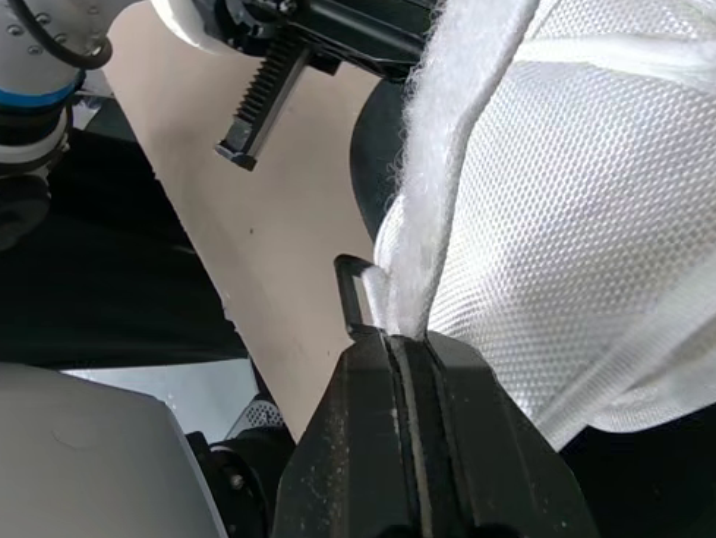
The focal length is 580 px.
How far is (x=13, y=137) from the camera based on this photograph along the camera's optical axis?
27.1 centimetres

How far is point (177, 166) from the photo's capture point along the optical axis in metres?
0.32

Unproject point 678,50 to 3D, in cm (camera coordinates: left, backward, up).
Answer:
(-6.6, -11.8, 4.5)

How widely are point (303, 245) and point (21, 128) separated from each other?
15.0 cm

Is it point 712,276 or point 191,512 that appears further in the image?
point 191,512

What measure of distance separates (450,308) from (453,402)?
66 millimetres

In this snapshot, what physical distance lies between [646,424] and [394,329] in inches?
2.42

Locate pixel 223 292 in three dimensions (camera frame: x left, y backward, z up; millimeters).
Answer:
(68, -288, -12)

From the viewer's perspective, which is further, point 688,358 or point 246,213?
point 246,213

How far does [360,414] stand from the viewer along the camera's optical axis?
6.6 cm

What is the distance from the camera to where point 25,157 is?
11.26 inches

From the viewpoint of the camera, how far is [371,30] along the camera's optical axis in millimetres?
156

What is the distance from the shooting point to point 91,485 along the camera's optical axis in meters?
0.25

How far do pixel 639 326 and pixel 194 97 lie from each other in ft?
0.86

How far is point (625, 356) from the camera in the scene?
0.361ft

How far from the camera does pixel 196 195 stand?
0.30 m

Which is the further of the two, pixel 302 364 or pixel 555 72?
pixel 302 364
